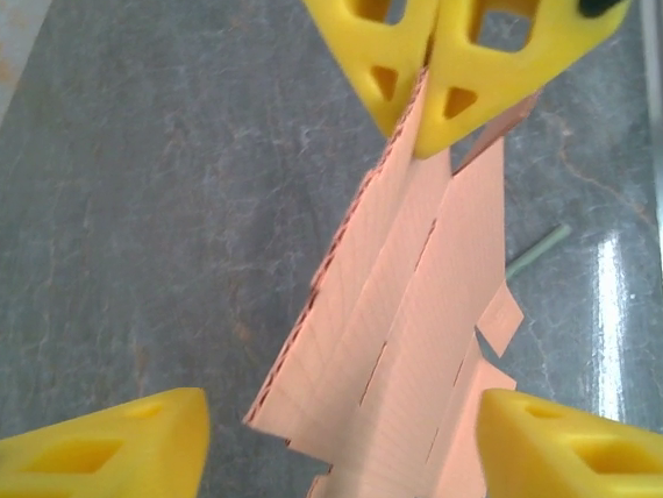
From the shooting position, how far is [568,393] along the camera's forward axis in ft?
1.201

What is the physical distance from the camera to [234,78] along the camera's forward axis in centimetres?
50.8

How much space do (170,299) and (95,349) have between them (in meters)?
0.084

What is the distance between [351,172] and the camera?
17.81 inches

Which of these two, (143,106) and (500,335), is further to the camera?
(143,106)

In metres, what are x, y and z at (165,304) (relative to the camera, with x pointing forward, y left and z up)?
(0.439, 0.158, -0.053)

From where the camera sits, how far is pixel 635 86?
17.18 inches

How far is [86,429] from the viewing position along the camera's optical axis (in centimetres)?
7.3

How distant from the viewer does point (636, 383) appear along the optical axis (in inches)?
14.21

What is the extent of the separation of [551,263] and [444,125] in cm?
36.4

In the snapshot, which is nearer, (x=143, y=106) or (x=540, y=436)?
(x=540, y=436)

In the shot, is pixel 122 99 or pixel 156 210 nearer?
pixel 156 210

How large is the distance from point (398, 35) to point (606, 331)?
387 mm

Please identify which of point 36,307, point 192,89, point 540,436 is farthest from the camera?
point 192,89

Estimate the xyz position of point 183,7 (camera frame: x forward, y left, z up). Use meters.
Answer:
(0.552, 0.182, 0.296)

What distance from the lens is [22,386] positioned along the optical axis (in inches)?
17.12

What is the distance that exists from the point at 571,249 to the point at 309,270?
23.4 cm

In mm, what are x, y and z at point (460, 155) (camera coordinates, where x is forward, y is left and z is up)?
(438, -124, 90)

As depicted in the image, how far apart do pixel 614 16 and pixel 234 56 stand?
51.7cm

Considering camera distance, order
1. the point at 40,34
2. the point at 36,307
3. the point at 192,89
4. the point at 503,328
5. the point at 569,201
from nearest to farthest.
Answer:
the point at 503,328 → the point at 569,201 → the point at 36,307 → the point at 192,89 → the point at 40,34

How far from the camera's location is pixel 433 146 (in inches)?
3.30

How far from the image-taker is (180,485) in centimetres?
8.1
